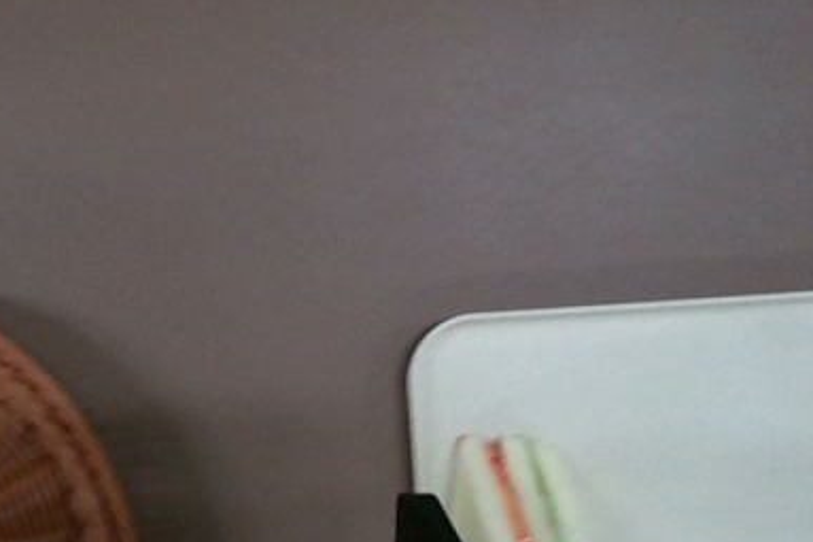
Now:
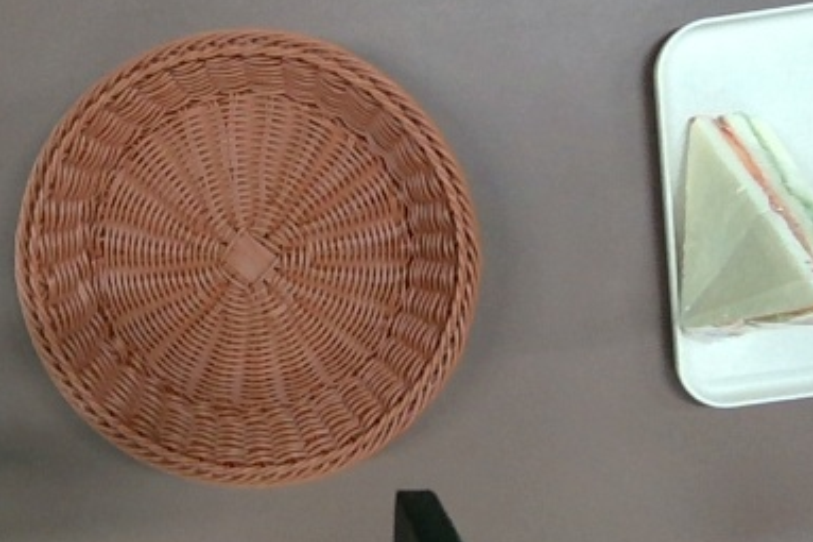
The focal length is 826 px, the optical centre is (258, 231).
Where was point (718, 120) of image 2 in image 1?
[493, 444]
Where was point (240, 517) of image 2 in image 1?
out of view
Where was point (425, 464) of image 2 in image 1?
out of view
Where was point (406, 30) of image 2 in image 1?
[103, 294]
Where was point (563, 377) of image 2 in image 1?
out of view
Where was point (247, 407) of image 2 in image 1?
out of view
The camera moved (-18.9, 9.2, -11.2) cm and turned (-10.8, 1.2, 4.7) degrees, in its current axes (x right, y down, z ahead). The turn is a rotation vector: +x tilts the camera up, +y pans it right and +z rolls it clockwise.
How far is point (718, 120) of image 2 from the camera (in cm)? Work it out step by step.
Match in image 1: (493, 444)
Lens distortion: small
With the camera's turn undone = (493, 444) rotated by (10.8, -1.2, -4.7) degrees = (478, 265)
Shift in x = 478 - 718 = -240 px
Pixels from centre = 478 - 258 = 220 px
Depth = (focal length * move right - pixels from centre * move ahead) / shift = (826 * (-18.9) - 220 * (-11.2)) / (-240) = (-15611.4 - (-2464)) / (-240) = -13147.4 / (-240) = 54.8 cm
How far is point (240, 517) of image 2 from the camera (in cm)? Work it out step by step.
Match in image 1: out of view, so can't triangulate
Depth by eye ~ 60.4 cm
